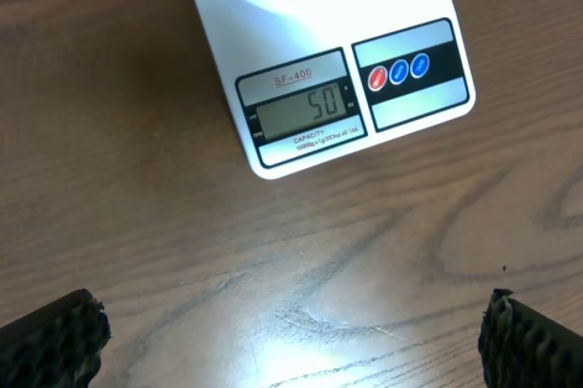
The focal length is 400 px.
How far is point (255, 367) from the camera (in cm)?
24.7
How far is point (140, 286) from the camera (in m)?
0.24
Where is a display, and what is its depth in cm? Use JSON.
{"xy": [313, 108], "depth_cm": 23.8}
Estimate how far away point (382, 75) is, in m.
0.24
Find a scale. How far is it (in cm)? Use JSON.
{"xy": [332, 27], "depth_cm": 23.7}
